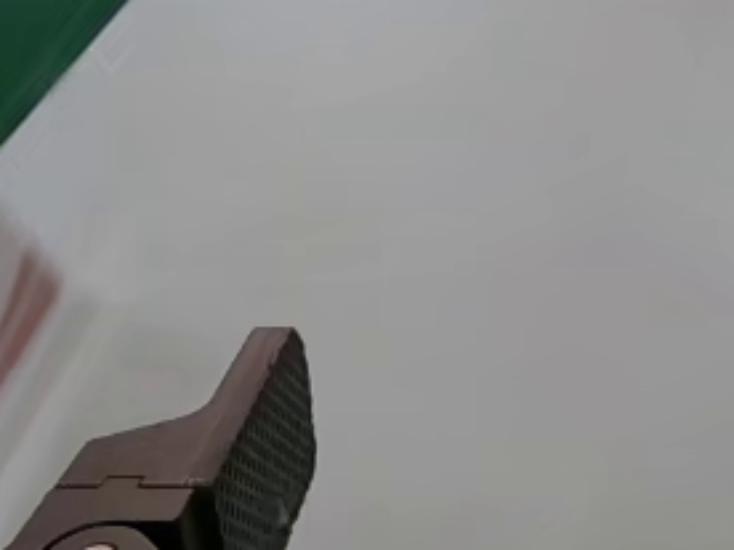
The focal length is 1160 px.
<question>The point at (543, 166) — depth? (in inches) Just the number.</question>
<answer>20.4</answer>
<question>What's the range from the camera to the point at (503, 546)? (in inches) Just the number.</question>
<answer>17.9</answer>
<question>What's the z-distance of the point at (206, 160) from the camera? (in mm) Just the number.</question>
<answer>522</answer>
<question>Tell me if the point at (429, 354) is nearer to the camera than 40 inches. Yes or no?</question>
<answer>yes</answer>
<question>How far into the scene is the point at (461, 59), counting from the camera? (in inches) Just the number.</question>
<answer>21.3</answer>
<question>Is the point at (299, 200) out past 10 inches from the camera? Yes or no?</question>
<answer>yes</answer>
